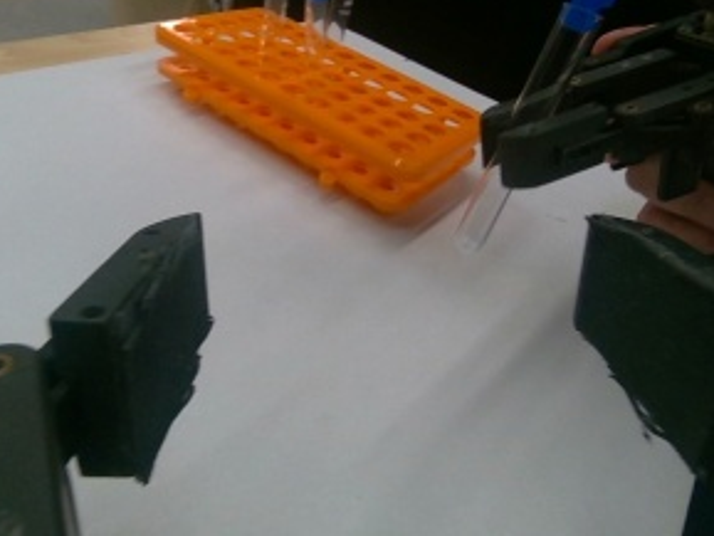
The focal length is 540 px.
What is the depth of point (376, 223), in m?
0.352
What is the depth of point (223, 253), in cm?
30.1
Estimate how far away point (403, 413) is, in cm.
24.4
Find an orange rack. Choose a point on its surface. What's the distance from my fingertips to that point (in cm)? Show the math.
Where the fingertips would meet: pixel (386, 249), depth ≈ 11.2 cm
Orange rack: pixel (371, 129), depth ≈ 34.9 cm
Ahead = object depth − fingertip depth = 34.9 − 11.2 = 23.7 cm
Right of the fingertips ≈ 1.2 cm
Down from the fingertips ≈ -7.4 cm
Total distance = √(ahead² + right² + down²) = √(23.7² + 1.2² + (-7.4)²) = 24.9 cm
